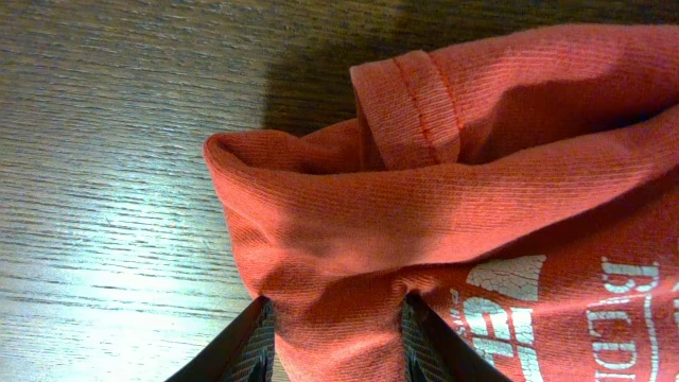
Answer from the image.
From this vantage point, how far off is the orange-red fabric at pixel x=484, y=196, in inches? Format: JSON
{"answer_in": 2.8}
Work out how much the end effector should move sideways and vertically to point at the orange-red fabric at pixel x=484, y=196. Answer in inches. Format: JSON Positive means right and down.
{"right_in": 1.2, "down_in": -1.6}
